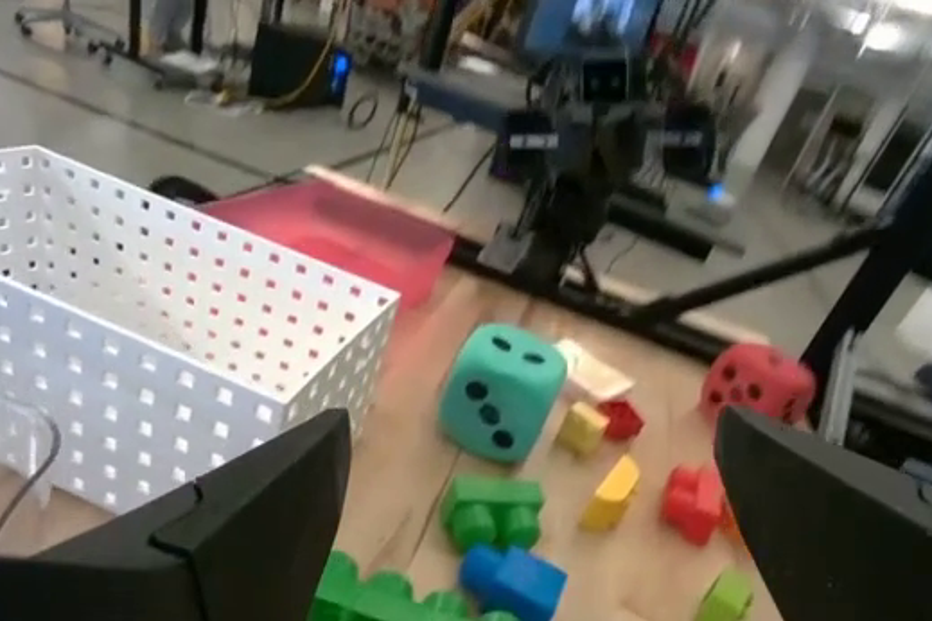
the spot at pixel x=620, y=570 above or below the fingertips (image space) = below
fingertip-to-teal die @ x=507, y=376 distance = 0.314 meters
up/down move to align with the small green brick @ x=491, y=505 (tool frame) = down 0.180 meters
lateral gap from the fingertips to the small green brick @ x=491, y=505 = left 0.008 meters
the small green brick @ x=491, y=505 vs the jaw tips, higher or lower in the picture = lower
